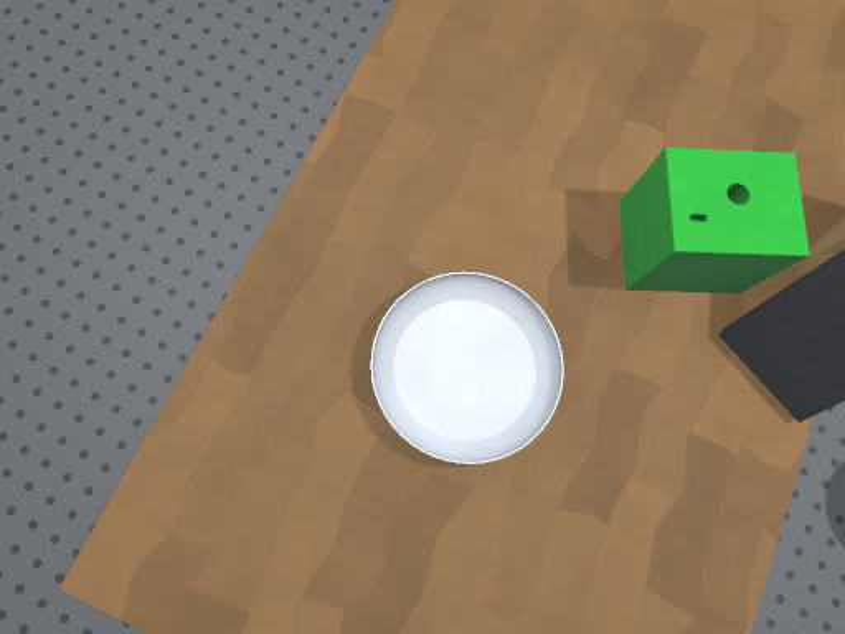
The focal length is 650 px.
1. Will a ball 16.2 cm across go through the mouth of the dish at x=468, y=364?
no
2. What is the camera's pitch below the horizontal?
75 degrees
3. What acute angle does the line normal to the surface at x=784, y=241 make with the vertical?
0 degrees
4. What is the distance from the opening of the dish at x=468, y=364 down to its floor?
1.4 cm
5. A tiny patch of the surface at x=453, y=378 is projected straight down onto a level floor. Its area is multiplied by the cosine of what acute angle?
0 degrees
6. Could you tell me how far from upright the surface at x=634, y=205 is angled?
0 degrees
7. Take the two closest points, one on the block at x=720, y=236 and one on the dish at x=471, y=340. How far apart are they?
6.2 cm
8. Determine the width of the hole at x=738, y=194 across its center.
1.3 cm
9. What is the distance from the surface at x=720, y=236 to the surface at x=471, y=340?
15.3 cm
